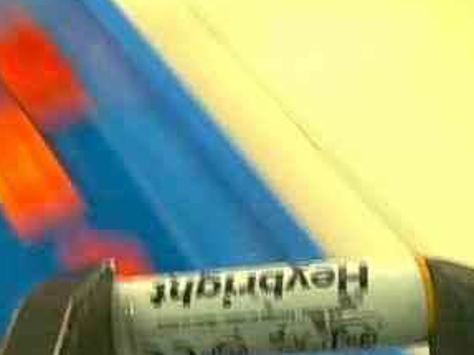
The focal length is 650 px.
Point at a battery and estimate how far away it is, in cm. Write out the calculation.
Position in the image: (266, 309)
Edge pixels: (268, 265), (274, 354)
Apparent size = √((274 - 268)² + (354 - 265)²) = 89 px
Actual size ≈ 1.3 cm
Distance from the camera = focal length × actual size / apparent size = 650 × 1.3 / 89 = 9.5 cm
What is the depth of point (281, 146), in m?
0.298
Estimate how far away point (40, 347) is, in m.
0.071
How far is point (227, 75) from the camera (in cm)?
32.3
